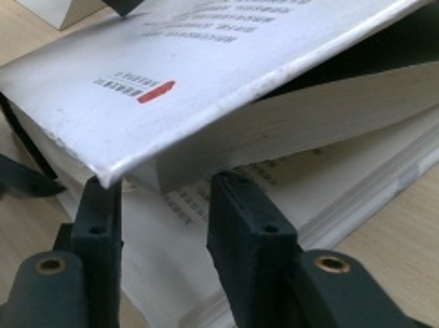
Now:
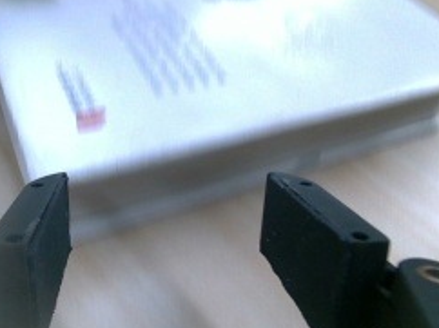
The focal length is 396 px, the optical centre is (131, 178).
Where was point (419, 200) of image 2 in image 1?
out of view
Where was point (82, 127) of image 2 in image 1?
moved
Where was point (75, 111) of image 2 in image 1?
moved
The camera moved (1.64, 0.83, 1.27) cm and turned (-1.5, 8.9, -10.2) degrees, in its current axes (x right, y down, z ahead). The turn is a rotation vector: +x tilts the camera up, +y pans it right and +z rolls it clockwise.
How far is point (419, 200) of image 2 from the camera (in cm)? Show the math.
Same point in image 1: out of view, so can't triangulate
Estimated depth ≈ 17.7 cm
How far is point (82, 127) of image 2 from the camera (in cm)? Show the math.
Same point in image 1: it moved, so can't triangulate
Estimated depth ≈ 13.1 cm
